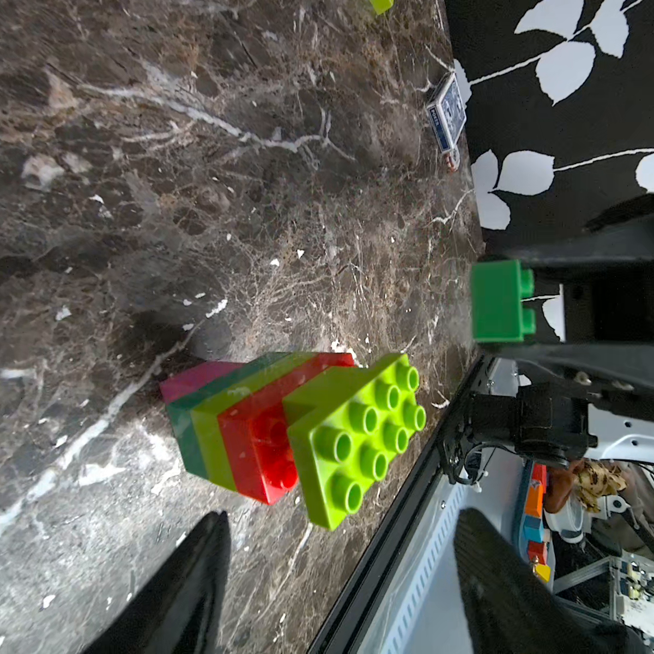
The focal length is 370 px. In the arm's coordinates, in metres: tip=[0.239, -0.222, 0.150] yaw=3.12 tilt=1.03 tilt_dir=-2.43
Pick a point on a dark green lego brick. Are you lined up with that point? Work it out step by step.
Dark green lego brick: pixel (498, 302)
Where the gripper would land, going straight down: (119, 454)
Offset right in the picture ≈ 0.081 m
Offset up in the picture ≈ 0.064 m
Picture right, in the arm's axes = (cos(yaw), sin(yaw)) = (cos(3.12), sin(3.12)) = (-1.000, 0.022)
Picture up, in the arm's axes = (-sin(yaw), cos(yaw)) = (-0.022, -1.000)
Move = offset right × picture right + offset up × picture up = 0.081 × (-1.000, 0.022) + 0.064 × (-0.022, -1.000) = (-0.082, -0.062) m
New position = tip + move = (0.239, -0.222) + (-0.082, -0.062) = (0.157, -0.284) m
Distance to move = √((-0.082)² + (-0.062)²) = 0.103 m
Lined up (within 0.02 m)? 0.103 ≥ 0.02, so no
